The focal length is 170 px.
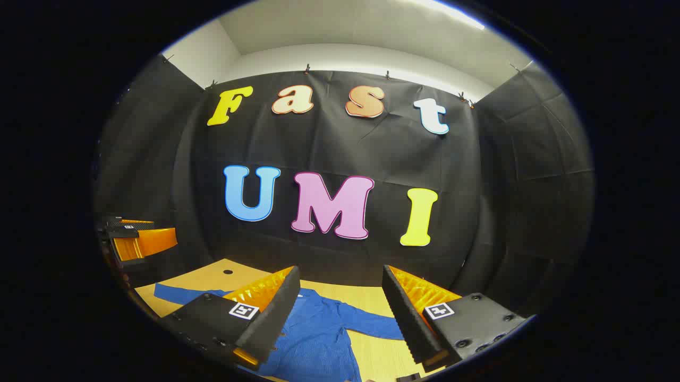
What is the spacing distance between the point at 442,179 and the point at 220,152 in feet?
4.15

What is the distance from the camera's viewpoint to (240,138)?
2.596 ft

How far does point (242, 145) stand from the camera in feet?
2.59

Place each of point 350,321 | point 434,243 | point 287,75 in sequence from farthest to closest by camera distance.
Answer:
point 287,75 → point 434,243 → point 350,321

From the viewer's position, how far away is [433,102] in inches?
35.74

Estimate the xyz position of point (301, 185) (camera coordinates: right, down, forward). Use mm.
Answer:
(-187, -50, 788)

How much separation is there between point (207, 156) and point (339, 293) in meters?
1.14

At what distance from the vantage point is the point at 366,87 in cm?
90.8

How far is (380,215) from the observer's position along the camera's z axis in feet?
2.55

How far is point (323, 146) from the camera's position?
0.82 m

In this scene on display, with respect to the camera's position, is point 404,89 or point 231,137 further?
point 404,89

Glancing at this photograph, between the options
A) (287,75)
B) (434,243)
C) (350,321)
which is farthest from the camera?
(287,75)

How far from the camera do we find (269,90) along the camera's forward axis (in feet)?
2.76

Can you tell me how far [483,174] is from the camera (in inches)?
31.12

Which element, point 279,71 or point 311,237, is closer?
point 311,237

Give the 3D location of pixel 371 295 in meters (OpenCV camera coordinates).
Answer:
(0.144, 0.545, 0.679)

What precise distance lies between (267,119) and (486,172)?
136.7 centimetres

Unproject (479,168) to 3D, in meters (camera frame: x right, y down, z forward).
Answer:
(0.880, -0.190, 0.808)

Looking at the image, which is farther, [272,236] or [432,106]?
[432,106]

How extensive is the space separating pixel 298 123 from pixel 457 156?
941 millimetres

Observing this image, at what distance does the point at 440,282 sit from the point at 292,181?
105.3 cm

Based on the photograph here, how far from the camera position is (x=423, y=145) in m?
0.83

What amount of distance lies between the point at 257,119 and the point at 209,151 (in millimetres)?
382
